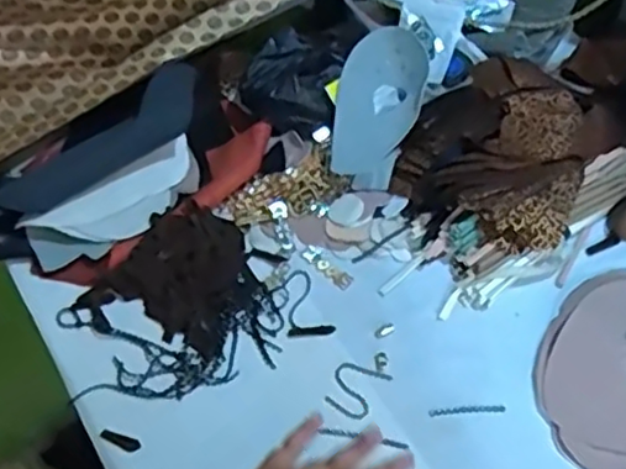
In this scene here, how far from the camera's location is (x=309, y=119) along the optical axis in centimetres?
77.0

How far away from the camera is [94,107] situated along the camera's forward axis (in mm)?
789

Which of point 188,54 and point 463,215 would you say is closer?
point 463,215

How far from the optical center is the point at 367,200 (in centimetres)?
75.2

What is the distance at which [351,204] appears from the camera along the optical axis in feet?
2.47

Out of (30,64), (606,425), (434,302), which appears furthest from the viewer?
(30,64)

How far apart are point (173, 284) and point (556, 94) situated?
421 mm

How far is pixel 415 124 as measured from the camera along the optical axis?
74.5cm

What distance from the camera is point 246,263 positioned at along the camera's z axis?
72.1cm

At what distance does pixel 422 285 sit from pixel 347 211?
0.11 m

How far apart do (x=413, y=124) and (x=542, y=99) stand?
13.1cm

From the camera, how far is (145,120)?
0.76m

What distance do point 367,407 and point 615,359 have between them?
22.6 cm

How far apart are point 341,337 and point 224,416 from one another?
127 mm

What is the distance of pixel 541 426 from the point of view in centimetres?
64.5

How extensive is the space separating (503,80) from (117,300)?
442mm

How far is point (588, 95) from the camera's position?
32.22 inches

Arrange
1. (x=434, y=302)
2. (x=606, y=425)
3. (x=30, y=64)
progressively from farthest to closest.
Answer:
(x=30, y=64) > (x=434, y=302) > (x=606, y=425)

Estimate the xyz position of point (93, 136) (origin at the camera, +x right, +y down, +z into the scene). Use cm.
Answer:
(-22.2, -9.9, 75.9)

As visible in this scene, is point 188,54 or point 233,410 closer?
point 233,410

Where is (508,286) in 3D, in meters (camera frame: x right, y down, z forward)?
(0.186, 0.050, 0.713)

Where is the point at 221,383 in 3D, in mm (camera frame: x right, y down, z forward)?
(-81, 133, 668)

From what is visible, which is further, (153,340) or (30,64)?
(30,64)
